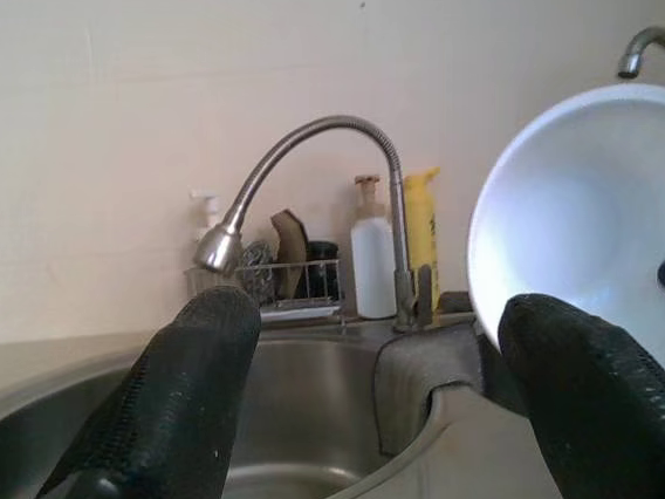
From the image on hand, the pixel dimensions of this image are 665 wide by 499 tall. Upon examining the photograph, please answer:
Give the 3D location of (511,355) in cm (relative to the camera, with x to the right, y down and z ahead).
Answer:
(3.6, 2.2, 9.5)

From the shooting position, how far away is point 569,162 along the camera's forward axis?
23.5 cm

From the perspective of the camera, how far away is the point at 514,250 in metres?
0.250

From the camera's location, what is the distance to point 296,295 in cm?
65.0

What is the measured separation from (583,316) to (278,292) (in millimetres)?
586

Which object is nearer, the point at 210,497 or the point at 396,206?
the point at 210,497

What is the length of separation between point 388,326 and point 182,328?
551 mm

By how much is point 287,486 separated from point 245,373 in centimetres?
53.7

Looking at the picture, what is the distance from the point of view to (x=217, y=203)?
66.6 cm

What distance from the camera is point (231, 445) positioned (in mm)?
87

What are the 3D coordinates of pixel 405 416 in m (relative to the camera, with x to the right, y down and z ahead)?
(0.070, 0.159, 0.448)

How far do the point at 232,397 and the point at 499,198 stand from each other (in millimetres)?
195

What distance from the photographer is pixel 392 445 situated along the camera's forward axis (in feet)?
1.647

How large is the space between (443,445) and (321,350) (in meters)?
0.291

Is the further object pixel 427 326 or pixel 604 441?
pixel 427 326

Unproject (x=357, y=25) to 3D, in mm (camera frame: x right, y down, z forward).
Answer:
(36, -323, 689)

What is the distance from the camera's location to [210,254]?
44.3 cm

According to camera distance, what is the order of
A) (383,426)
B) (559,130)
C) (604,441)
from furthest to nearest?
(383,426) → (559,130) → (604,441)

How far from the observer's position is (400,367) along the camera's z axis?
487 millimetres

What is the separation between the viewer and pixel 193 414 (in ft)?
0.214

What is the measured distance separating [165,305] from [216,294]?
2.142 feet

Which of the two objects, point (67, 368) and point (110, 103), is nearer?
point (67, 368)

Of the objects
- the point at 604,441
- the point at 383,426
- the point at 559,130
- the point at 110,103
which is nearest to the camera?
the point at 604,441
